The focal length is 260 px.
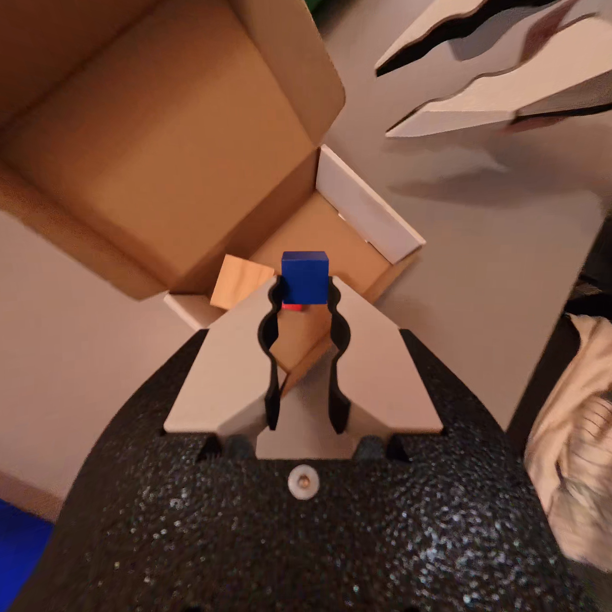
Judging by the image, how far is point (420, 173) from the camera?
0.800ft

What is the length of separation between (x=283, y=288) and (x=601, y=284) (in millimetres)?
367

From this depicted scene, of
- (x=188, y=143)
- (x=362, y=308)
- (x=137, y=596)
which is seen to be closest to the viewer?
(x=137, y=596)

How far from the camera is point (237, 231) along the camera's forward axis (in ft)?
0.611

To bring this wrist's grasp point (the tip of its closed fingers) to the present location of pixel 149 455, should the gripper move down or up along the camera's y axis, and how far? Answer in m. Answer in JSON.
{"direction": "down", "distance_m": 0.048}

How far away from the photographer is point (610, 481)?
227 mm

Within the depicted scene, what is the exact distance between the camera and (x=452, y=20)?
0.132 metres

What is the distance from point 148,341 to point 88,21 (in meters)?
0.196

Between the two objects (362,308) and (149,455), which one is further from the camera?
(362,308)

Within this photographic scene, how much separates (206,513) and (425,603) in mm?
37

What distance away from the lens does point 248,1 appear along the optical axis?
0.133 m

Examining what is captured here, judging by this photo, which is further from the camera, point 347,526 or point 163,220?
point 163,220

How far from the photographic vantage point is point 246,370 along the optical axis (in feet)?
0.259

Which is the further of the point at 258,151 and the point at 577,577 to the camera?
the point at 577,577

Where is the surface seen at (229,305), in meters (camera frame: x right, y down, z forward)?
(-0.056, 0.000, 0.189)

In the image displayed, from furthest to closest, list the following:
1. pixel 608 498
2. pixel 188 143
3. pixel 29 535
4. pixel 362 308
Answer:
pixel 608 498, pixel 29 535, pixel 188 143, pixel 362 308

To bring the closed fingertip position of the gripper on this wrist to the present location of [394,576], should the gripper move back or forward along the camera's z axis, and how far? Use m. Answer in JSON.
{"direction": "back", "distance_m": 0.113}

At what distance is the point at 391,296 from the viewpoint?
0.770 feet

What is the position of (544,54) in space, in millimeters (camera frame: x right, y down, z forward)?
(112, -118, 121)

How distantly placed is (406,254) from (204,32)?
185 mm

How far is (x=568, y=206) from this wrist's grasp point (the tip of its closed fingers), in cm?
28.0

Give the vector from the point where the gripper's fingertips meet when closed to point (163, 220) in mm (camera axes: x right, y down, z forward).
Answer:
(-88, -39, 7)

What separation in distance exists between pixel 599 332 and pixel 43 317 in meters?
0.576

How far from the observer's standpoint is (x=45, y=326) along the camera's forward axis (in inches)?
8.71

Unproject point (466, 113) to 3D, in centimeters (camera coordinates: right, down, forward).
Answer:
(8.6, -10.3, 13.7)

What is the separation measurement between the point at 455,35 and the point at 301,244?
157 millimetres

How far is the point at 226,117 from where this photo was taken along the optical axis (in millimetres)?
157
